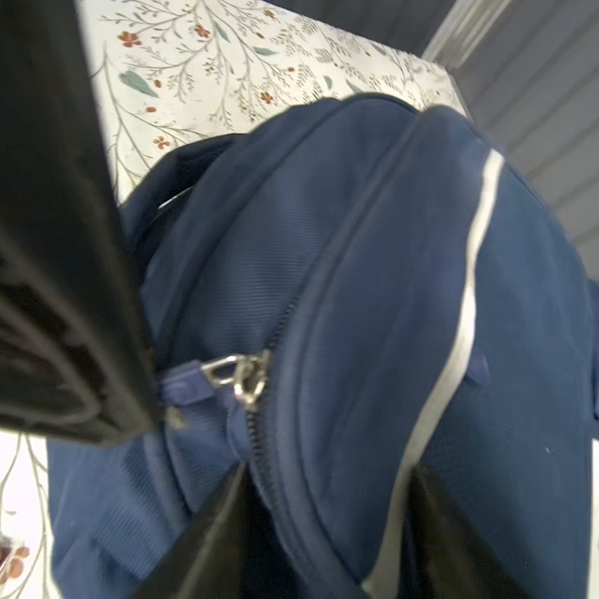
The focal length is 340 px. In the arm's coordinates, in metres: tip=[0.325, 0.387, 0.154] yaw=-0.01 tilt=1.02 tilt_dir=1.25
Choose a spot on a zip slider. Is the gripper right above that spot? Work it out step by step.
Zip slider: at (243, 375)
Where the gripper would land: (227, 483)
Error right in the picture ≈ -0.029 m (as if seen from straight overhead; perspective puts the point's pixel right of the landing spot)
Error up in the picture ≈ 0.023 m
Picture right, in the arm's axes = (cos(yaw), sin(yaw)) = (cos(-0.01), sin(-0.01)) = (1.000, -0.010)
Picture up, in the arm's axes = (-sin(yaw), cos(yaw)) = (0.010, 1.000)
Move = error right × picture right + error up × picture up = -0.029 × (1.000, -0.010) + 0.023 × (0.010, 1.000) = (-0.029, 0.023) m
Goal = tip + move = (0.325, 0.387) + (-0.029, 0.023) = (0.296, 0.410) m
Length of the move = √((-0.029)² + 0.023²) = 0.037 m
Lined up (within 0.02 m)? 0.037 ≥ 0.02, so no
